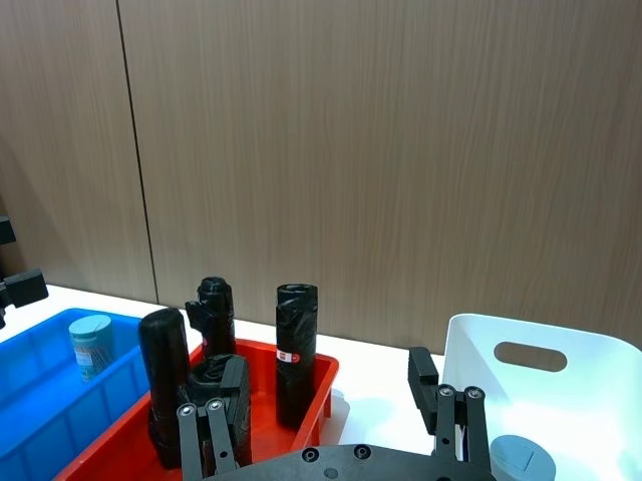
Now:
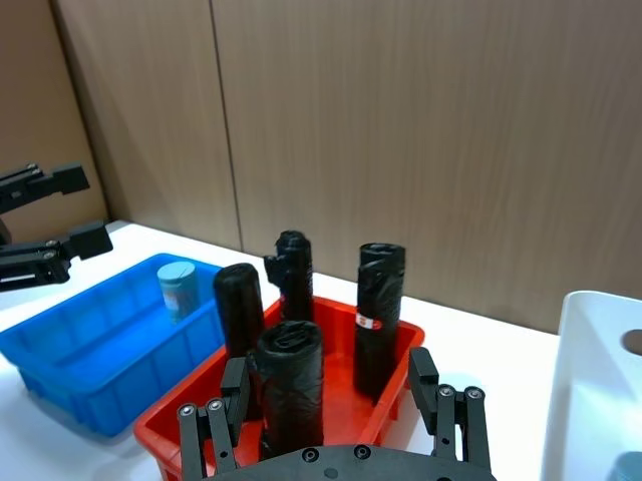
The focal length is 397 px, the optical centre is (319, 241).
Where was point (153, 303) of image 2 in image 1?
[63, 361]
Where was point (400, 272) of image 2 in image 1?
[314, 308]
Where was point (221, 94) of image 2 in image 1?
[136, 151]
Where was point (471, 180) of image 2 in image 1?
[369, 227]
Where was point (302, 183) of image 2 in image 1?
[219, 234]
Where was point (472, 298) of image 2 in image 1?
[379, 330]
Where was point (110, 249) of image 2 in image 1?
[45, 296]
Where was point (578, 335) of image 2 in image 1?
[461, 351]
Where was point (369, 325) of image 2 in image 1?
[289, 359]
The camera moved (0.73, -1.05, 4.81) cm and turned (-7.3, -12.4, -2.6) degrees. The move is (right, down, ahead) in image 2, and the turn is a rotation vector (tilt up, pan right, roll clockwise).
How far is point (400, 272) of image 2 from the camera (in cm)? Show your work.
Same point in image 1: (314, 308)
Lens distortion: small
With the camera's turn undone = (314, 308) rotated by (7.3, 12.4, 2.6) degrees = (399, 259)
Parallax in y = 259 - 272 = -13 px
Pixels from centre = 259 - 241 = 18 px
Depth = (focal length * move down - pixels from centre * move ahead) / parallax = (397 * (-1.05) - 18 * 4.81) / (-13) = (-416.85 - 86.58) / (-13) = -503.43 / (-13) = 38.7 cm
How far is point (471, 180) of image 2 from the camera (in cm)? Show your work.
Same point in image 1: (369, 227)
Lens distortion: small
With the camera's turn undone = (369, 227) rotated by (7.3, 12.4, 2.6) degrees = (463, 178)
Parallax in x = 463 - 471 = -8 px, too small to triangulate
Depth by eye ~ 49.3 cm
